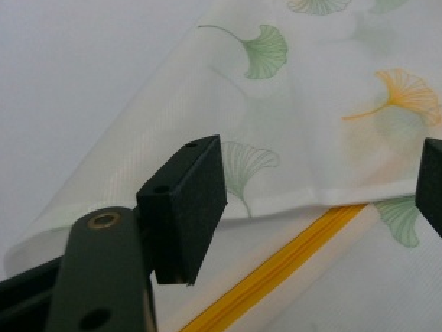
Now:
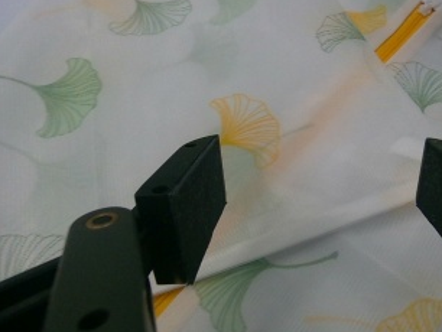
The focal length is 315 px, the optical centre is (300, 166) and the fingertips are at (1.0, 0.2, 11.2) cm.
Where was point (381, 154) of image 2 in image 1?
out of view
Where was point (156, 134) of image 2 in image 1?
[335, 90]
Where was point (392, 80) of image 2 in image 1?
out of view
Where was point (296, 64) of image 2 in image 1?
out of view
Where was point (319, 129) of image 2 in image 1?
out of view
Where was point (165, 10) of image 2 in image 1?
out of view
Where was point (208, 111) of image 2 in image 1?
[374, 79]
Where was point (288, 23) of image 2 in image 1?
[438, 19]
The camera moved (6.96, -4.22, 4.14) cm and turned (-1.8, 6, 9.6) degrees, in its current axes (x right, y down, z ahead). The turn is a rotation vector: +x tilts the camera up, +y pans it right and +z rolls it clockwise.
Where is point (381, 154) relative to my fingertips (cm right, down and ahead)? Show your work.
Same point in image 1: out of view, so can't triangulate
Depth by eye ~ 15.8 cm
Right of the camera = (x - centre x) * depth / focal length = (381 - 300) * 15.8 / 315 = 4.1 cm
Down from the camera = (y - centre y) * depth / focal length = (154 - 166) * 15.8 / 315 = -0.6 cm
Offset = (right, down, depth) - fingertips = (4.1, -0.6, 15.8) - (1.0, 0.2, 11.2) = (3.1, -0.8, 4.6) cm
Between the fingers? no
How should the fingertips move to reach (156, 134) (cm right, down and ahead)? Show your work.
Same point in image 1: (335, 90)
Lens distortion: small
Without the rotation = (335, 90) rotated by (1.8, -6, -9.6) degrees = (288, 78)
Disparity in x = 288 - 156 = 132 px
Pixels from centre = 288 - 300 = -12 px
Depth = (focal length * move right - pixels from centre * move ahead) / disparity = (315 * 6.96 - (-12) * 4.14) / 132 = (2192.4 - (-49.68)) / 132 = 2242.08 / 132 = 17.0 cm
Right of the camera = (x - centre x) * depth / focal length = (156 - 300) * 17.0 / 315 = -7.8 cm
Down from the camera = (y - centre y) * depth / focal length = (134 - 166) * 17.0 / 315 = -1.7 cm
Offset = (right, down, depth) - fingertips = (-7.8, -1.7, 17.0) - (1.0, 0.2, 11.2) = (-8.8, -1.9, 5.8) cm
Between the fingers? no
